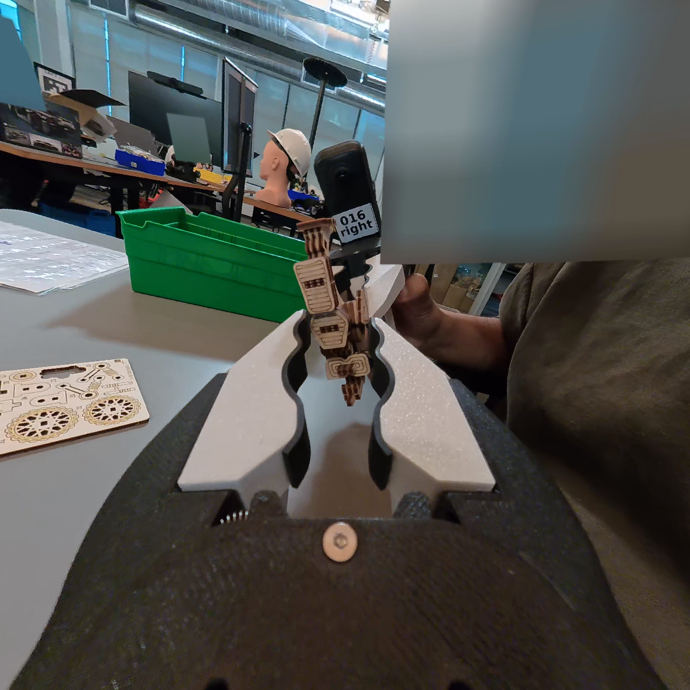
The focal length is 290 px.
**Question:** What's the z-distance of the spot at pixel (302,15) from the camera? (in m) Leave out the unit.
**Answer:** 3.61

**Question:** What's the z-distance of the spot at pixel (132,306) from the camera? (in m) Leave out the unit.
**Answer:** 0.37

**Question:** What's the z-distance of the spot at pixel (686,317) from the camera? (in m) Leave out the unit.
**Answer:** 0.16

**Question:** What's the z-distance of the spot at pixel (118,13) from the camera? (in m) Leave out the unit.
**Answer:** 4.71

